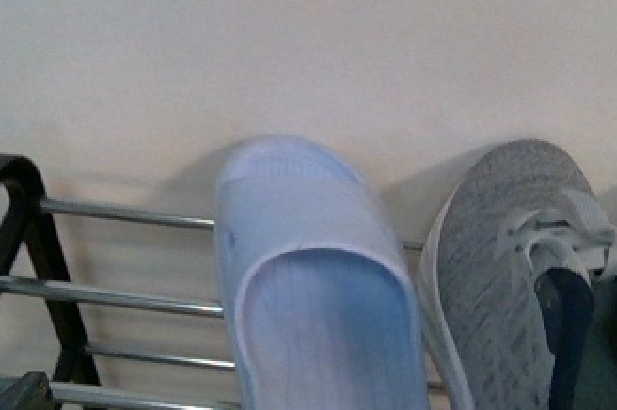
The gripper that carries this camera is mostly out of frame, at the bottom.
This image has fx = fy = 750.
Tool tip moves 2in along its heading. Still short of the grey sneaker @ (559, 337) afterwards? yes
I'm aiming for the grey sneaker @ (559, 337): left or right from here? Easy: right.
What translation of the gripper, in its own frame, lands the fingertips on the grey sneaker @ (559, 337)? It's 3.3in to the right, 3.9in down and 5.5in forward.
